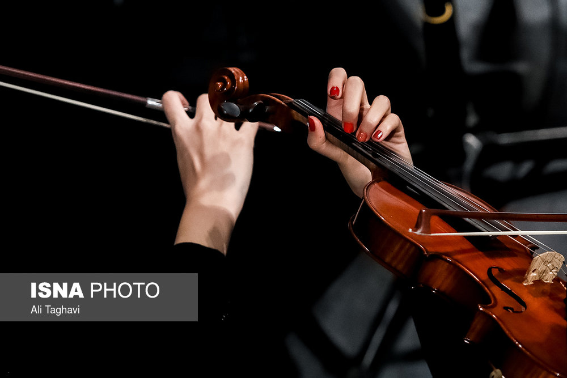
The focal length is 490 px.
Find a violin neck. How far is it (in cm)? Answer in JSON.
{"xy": [390, 164], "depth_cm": 47.2}
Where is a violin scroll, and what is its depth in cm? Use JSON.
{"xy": [249, 105], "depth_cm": 50.7}
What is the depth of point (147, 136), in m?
0.62
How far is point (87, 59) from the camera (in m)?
0.57
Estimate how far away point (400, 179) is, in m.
0.46
